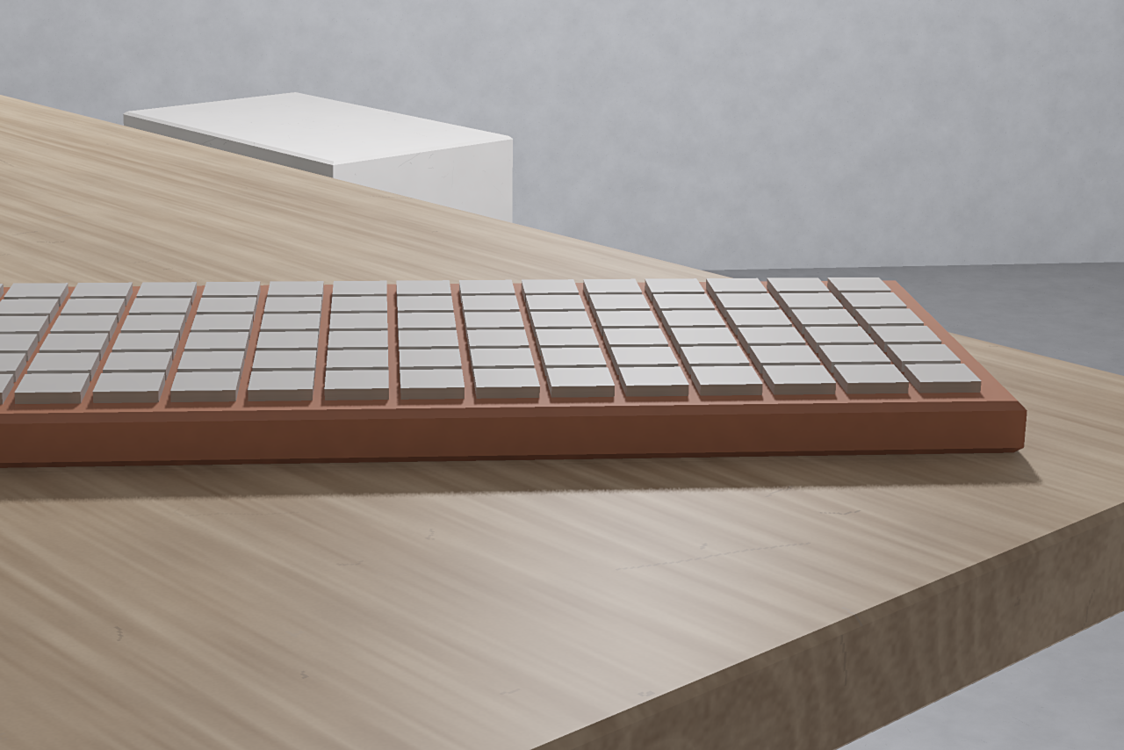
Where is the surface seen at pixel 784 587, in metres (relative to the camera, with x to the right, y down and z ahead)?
(0.047, 0.045, 0.427)

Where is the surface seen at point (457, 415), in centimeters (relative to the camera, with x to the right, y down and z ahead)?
(-2.6, 1.0, 49.7)

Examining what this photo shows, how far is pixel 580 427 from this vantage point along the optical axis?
50.1 centimetres

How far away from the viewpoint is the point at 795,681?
1.317ft

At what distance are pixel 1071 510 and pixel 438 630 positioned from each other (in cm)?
16.3

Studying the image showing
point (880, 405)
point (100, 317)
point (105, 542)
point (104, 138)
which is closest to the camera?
point (105, 542)

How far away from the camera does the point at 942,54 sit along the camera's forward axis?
3.929 meters

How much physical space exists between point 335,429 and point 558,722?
0.492 feet

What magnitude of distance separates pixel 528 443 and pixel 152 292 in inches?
5.93

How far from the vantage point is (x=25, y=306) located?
1.884ft

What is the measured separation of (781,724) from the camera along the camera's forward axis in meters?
0.402

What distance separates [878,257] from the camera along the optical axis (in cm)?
403.1

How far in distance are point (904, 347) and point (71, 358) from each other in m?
0.222

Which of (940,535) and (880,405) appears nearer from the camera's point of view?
(940,535)

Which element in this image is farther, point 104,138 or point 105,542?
point 104,138

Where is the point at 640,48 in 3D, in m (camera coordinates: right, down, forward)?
(0.150, -0.624, 3.841)

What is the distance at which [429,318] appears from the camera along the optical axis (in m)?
0.568

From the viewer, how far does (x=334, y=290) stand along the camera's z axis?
0.597m

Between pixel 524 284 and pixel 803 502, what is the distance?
0.519 feet

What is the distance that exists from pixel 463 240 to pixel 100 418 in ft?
0.878

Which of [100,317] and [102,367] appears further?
[100,317]

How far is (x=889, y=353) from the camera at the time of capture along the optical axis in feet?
1.791

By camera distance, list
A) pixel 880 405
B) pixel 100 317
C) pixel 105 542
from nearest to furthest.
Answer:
1. pixel 105 542
2. pixel 880 405
3. pixel 100 317
